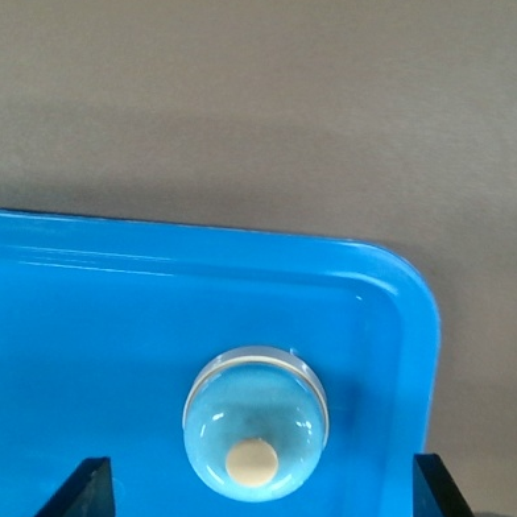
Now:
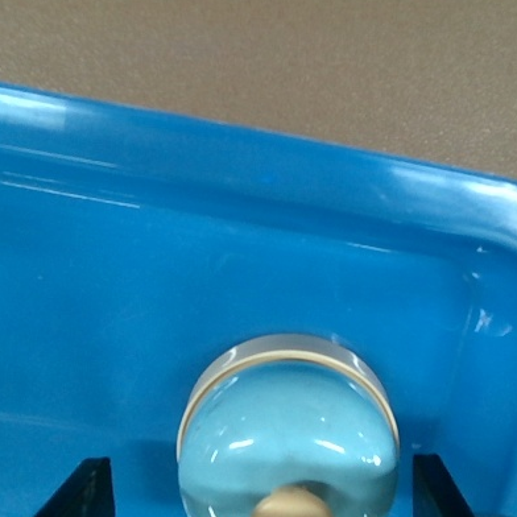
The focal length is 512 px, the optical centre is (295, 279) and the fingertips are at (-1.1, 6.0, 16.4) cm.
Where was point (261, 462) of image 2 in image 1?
[231, 426]
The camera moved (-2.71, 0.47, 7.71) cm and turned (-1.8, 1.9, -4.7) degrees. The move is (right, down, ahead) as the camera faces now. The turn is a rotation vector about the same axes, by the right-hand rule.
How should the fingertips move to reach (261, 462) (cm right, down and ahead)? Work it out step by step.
Same point in image 1: (231, 426)
Lens distortion: small
Corrected for the turn = (231, 426) rotated by (1.8, -1.9, 4.7) degrees = (203, 403)
Shift in y = 403 − 462 = -59 px
Pixels from centre = 403 − 279 = 124 px
Depth = (focal length × move down − pixels from centre × move ahead) / shift = (512 × 0.47 − 124 × 7.71) / (-59) = (240.64 − 956.04) / (-59) = -715.4 / (-59) = 12.1 cm
Right of the camera = (x − centre x) × depth / focal length = (261 − 295) × 12.1 / 512 = -0.8 cm
Down from the camera = (y − centre y) × depth / focal length = (462 − 279) × 12.1 / 512 = 4.3 cm
From the fingertips = (right, down, depth) − fingertips = (-0.8, 4.3, 12.1) − (-1.1, 6.0, 16.4) = (0.3, -1.7, -4.3) cm
Is that point where the fingertips would close? no
